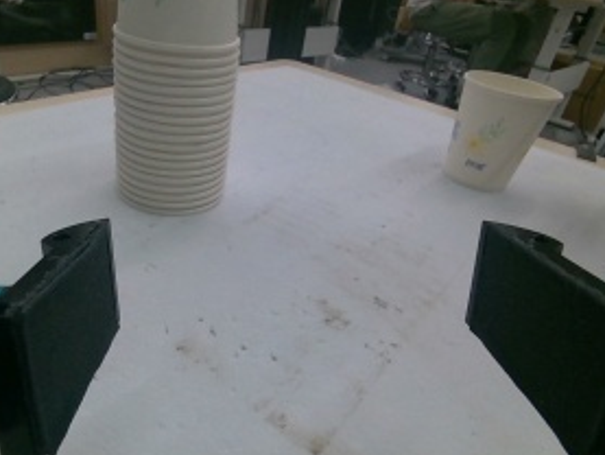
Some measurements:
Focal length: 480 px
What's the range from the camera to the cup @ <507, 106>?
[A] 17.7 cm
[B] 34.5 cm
[B]

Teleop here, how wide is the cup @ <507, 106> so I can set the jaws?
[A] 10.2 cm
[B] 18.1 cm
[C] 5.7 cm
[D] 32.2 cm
[C]

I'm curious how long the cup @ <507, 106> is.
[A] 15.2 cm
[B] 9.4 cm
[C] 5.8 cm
[B]

